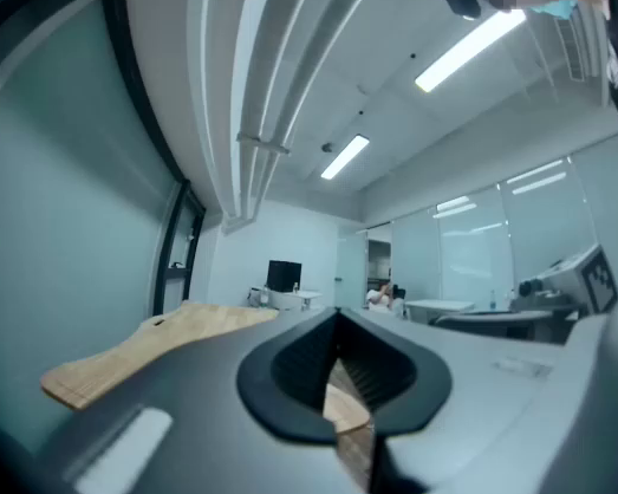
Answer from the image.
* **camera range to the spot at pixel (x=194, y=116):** 2.4 feet
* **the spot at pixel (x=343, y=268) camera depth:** 14.5 feet
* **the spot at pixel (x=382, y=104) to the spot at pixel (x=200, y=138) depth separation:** 3.5 feet
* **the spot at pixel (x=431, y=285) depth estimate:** 8.8 feet
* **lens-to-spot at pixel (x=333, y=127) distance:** 8.5 feet
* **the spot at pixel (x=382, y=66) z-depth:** 4.5 feet
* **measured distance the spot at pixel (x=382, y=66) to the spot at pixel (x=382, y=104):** 2.2 feet
